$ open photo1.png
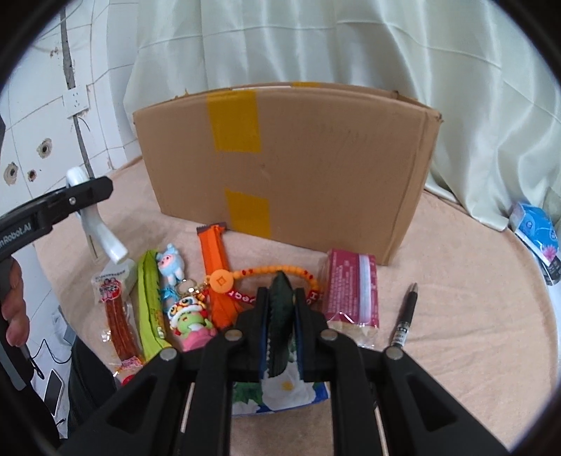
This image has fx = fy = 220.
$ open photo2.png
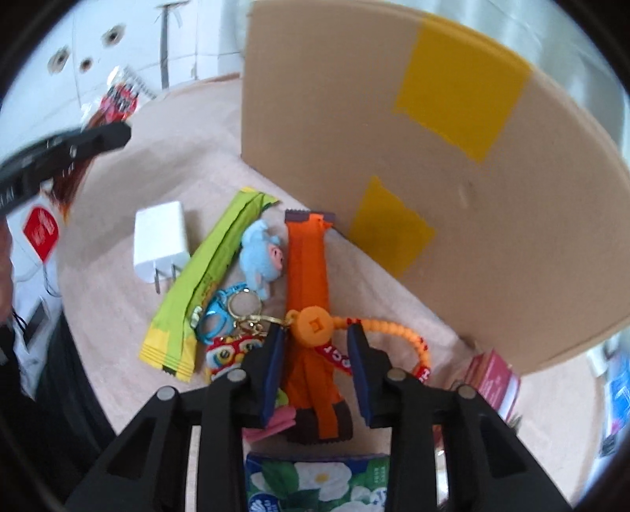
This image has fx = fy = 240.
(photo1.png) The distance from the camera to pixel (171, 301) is 19 centimetres.
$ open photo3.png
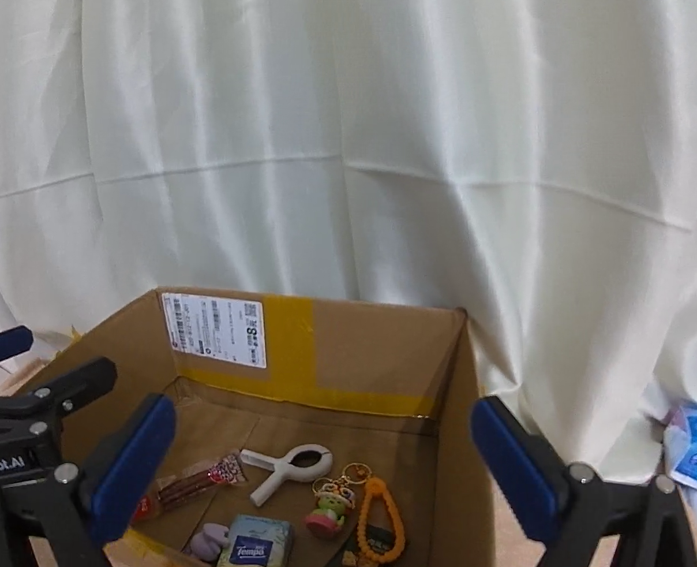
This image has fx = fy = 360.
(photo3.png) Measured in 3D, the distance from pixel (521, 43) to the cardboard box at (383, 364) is 31 centimetres.
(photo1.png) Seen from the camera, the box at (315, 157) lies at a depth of 16 centimetres.
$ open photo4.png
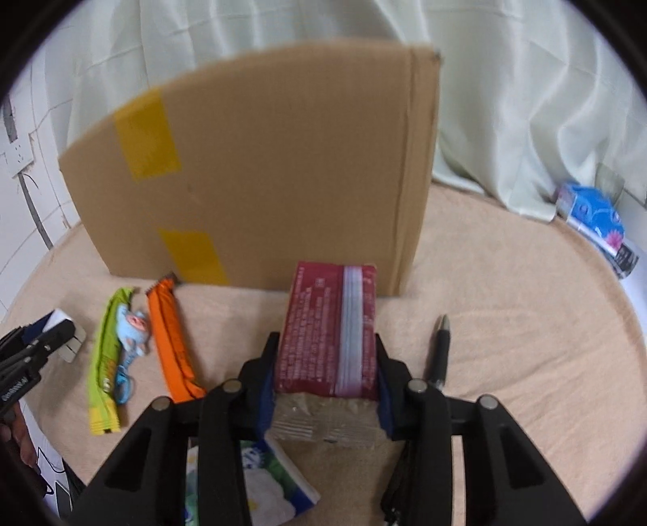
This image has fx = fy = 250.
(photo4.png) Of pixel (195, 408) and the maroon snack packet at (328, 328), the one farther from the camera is the maroon snack packet at (328, 328).
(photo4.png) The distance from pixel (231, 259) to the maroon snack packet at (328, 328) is 11 centimetres.
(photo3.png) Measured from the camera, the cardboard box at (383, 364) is 34 centimetres away.
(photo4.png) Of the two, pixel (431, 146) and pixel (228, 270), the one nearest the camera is pixel (431, 146).
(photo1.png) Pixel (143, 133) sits 21 centimetres from the camera.
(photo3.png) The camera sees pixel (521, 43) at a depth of 20 centimetres.
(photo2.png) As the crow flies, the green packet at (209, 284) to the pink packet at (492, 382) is 19 centimetres.
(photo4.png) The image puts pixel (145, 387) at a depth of 13 centimetres.
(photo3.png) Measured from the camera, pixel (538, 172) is 25 centimetres away.
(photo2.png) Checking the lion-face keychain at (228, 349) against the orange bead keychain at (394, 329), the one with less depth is the lion-face keychain.
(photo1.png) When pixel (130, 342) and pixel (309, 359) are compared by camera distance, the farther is pixel (130, 342).
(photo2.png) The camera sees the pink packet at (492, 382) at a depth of 11 centimetres.
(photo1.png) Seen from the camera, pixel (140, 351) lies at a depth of 14 centimetres.
